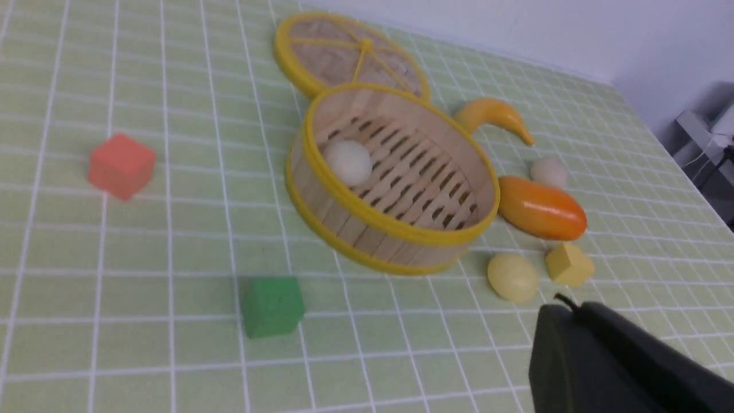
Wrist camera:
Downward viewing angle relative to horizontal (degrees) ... 40
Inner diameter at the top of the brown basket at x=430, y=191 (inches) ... 8.3
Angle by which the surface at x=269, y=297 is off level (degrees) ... 2
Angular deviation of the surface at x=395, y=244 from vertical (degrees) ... 3
